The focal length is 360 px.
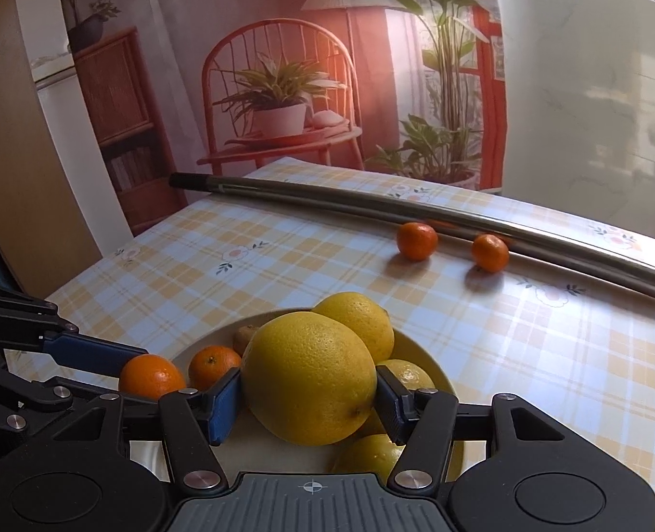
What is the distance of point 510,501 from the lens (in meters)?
0.043

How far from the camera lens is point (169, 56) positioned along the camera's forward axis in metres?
0.754

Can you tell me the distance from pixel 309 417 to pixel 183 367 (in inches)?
5.73

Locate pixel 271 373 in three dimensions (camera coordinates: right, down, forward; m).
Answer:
(-0.019, 0.036, 0.116)

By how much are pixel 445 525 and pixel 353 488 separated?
1.7 centimetres

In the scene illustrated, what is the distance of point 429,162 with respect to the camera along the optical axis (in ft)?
3.424

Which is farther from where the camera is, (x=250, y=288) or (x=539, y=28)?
(x=539, y=28)

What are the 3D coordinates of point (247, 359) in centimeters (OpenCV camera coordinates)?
(-3.0, 3.4, 12.7)

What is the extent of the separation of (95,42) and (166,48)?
214mm

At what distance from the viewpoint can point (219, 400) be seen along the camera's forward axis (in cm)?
10.2

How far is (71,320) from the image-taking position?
32.4 centimetres

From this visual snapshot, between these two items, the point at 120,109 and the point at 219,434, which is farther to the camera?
the point at 120,109

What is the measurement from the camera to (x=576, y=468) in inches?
1.87

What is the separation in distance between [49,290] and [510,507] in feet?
4.314

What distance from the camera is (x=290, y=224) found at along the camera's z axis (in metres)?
0.429

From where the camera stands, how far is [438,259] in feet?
1.081

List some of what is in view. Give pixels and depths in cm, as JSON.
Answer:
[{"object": "big lemon", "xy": [309, 379], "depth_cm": 11.3}]

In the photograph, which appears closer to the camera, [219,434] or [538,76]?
[219,434]
